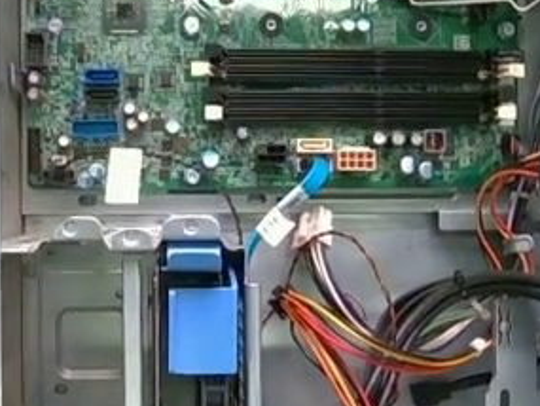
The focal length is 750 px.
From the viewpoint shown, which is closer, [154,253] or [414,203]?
[154,253]

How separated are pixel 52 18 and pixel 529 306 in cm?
26.2

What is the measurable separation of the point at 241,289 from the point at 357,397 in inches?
4.20

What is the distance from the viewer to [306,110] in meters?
0.371

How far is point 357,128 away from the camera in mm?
379

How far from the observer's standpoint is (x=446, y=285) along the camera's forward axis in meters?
0.350

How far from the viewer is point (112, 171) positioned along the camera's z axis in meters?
0.307

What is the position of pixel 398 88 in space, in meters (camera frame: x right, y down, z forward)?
(0.064, -0.057, 0.381)

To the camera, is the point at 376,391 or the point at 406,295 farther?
the point at 406,295

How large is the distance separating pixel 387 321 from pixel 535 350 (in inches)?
2.64

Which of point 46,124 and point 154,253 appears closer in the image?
point 154,253

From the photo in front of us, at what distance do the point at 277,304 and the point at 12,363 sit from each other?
12.7 cm

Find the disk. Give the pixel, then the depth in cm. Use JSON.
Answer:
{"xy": [199, 323], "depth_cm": 22.9}

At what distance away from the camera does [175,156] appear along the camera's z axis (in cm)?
36.8

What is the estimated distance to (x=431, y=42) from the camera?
15.18 inches

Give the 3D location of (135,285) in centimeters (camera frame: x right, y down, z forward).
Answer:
(-4.2, 2.6, 23.0)

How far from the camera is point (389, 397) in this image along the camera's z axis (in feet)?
1.097

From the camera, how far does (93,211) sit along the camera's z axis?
0.370m
